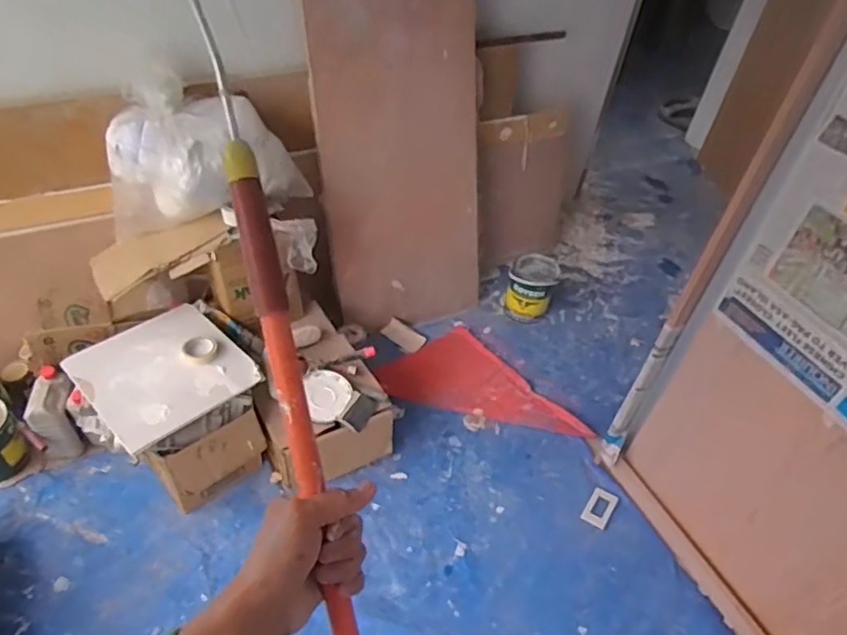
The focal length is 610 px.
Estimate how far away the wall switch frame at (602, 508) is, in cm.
177.0
